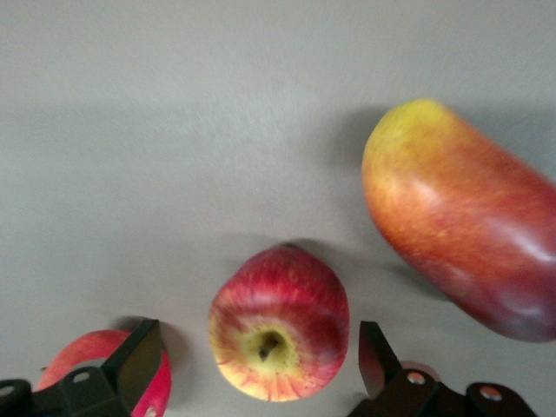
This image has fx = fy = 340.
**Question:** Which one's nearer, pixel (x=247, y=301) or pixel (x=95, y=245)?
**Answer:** pixel (x=247, y=301)

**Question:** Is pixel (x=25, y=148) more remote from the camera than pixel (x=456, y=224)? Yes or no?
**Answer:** yes

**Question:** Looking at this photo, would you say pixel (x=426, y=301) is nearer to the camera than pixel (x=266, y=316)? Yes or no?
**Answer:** no

